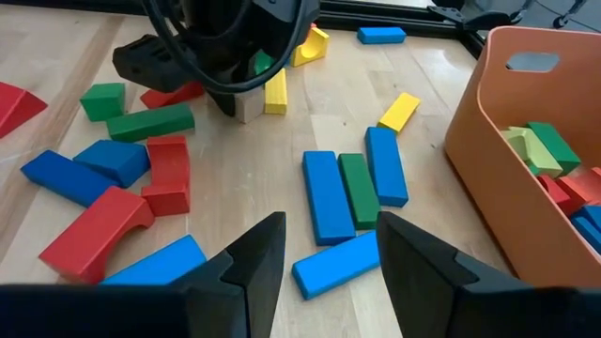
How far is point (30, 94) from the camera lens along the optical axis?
0.892 feet

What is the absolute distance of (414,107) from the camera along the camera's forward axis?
1.152 feet

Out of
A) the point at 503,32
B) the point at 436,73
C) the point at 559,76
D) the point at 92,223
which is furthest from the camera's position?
the point at 436,73

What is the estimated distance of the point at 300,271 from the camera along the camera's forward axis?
0.680ft

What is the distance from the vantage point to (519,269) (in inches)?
9.19

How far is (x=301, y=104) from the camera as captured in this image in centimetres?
34.5

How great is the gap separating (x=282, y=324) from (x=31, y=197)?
210mm

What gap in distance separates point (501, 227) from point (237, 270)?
0.840 feet

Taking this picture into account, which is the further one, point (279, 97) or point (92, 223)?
point (279, 97)

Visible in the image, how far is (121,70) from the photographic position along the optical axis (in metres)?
0.197

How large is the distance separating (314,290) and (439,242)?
5.51 inches

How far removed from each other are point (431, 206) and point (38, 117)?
372 mm

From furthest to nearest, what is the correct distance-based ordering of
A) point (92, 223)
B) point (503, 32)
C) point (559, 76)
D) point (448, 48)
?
point (448, 48) → point (559, 76) → point (503, 32) → point (92, 223)

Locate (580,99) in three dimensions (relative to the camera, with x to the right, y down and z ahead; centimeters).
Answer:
(30.1, -7.8, 32.7)

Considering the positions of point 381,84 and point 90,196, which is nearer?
point 90,196

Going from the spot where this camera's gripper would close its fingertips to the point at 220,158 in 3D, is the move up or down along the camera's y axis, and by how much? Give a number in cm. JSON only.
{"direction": "up", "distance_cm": 3.0}

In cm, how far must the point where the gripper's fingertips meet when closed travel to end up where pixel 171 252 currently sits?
13.9

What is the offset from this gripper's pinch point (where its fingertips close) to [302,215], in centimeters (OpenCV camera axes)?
(-1.0, 1.9, 14.2)

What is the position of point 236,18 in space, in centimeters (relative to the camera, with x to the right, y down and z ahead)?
(-4.8, -10.9, 21.7)

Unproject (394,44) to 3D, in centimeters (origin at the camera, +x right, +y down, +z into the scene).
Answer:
(14.4, -19.7, 47.3)

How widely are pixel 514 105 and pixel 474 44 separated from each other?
0.205 m

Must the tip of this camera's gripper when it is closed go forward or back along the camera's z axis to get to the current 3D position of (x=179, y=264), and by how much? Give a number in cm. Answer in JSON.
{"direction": "forward", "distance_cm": 8.8}

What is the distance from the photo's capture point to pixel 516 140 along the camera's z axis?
302mm

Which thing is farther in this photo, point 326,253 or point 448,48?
point 448,48

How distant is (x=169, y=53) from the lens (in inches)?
7.83

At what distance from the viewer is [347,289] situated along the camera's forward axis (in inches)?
8.50

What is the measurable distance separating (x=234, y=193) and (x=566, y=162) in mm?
326
